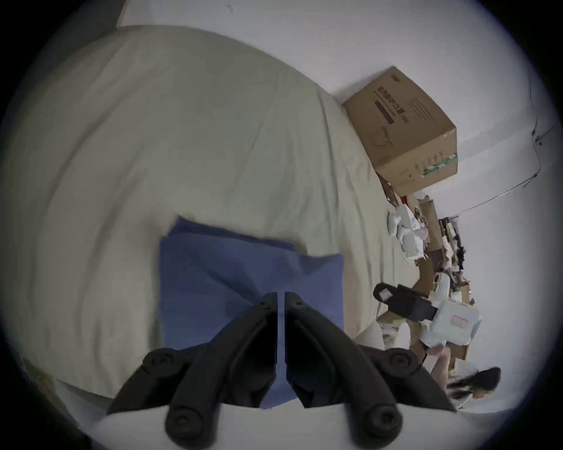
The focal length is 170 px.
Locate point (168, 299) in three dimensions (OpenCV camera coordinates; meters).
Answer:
(-0.106, 0.070, 0.123)

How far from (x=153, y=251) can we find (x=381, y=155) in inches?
36.13

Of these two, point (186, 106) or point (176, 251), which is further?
point (186, 106)

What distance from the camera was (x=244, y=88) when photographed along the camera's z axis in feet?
0.986

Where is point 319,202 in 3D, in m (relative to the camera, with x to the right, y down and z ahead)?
(0.070, -0.043, 0.305)

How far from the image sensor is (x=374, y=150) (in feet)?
2.360

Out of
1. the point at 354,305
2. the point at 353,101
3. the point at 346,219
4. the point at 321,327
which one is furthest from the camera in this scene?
the point at 353,101

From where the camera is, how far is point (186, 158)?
177 millimetres

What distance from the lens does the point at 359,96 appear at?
791 mm

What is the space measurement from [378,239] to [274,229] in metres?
0.378

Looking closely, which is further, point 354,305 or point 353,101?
point 353,101

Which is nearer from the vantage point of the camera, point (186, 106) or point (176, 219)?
point (176, 219)

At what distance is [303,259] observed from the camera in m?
0.236

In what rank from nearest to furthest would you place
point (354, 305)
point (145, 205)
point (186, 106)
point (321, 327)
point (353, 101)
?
point (321, 327) < point (145, 205) < point (186, 106) < point (354, 305) < point (353, 101)

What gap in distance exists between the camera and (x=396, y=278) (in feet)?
1.597

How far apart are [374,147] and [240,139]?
778 millimetres

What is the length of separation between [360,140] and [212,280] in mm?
922

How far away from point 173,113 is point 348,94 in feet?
3.719

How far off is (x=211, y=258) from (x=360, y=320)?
1.063 ft

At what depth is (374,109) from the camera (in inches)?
28.00

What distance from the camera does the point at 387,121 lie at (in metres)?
0.651

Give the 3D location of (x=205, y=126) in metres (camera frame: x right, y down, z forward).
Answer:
(-0.116, -0.150, 0.207)

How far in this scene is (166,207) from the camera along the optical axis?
0.148m
